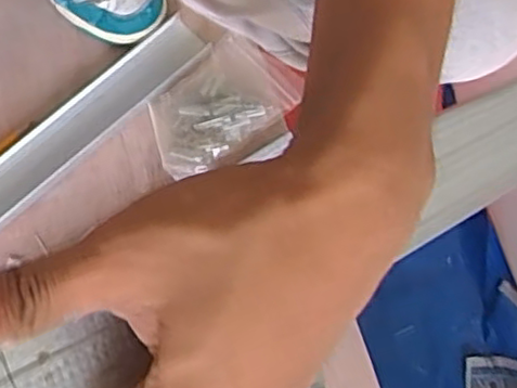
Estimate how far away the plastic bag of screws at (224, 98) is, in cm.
67.2
